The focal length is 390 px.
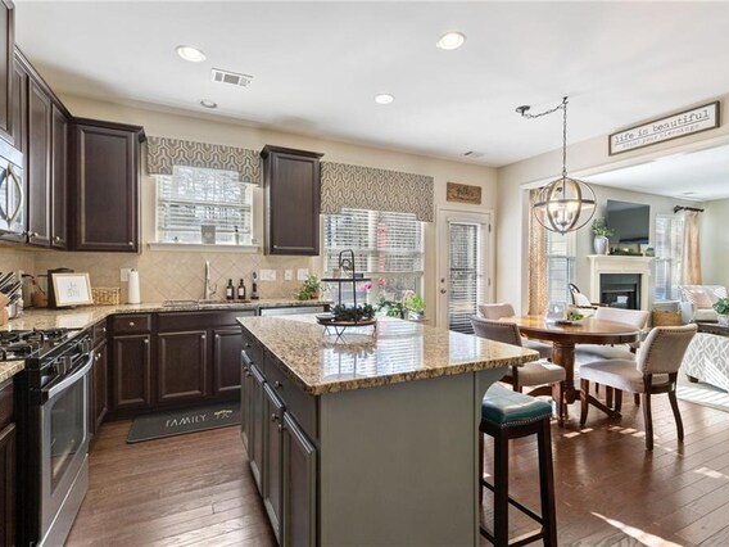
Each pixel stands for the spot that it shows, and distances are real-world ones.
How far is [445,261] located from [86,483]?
15.0 feet

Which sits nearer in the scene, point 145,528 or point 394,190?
point 145,528

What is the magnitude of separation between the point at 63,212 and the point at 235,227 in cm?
151

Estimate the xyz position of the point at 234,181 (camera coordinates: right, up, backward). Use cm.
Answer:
(-143, 101, -432)

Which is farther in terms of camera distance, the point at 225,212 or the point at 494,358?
the point at 225,212

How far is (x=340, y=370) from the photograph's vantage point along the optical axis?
54.1 inches

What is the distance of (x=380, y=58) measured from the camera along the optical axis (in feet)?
9.71

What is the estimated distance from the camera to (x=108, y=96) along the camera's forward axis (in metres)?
3.62

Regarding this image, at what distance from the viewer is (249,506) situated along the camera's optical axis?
86.0 inches

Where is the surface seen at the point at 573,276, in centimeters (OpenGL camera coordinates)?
(357, -5, -671)

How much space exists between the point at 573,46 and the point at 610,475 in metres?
2.91

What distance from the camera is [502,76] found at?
3224mm

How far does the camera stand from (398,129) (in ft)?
14.6

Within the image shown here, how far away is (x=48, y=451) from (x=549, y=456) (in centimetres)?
215

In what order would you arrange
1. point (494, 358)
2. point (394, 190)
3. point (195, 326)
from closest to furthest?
point (494, 358) → point (195, 326) → point (394, 190)

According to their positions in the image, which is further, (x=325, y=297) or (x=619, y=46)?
(x=325, y=297)

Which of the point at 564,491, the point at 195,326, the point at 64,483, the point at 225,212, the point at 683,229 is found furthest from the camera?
the point at 683,229

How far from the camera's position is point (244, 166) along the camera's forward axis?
4246mm

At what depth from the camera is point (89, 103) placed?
12.0ft

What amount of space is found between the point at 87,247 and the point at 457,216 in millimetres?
4466

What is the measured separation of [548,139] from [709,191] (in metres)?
5.47

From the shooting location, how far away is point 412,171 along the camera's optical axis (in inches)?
212

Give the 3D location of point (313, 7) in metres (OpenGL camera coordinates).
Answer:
(-0.31, 1.62, -2.38)
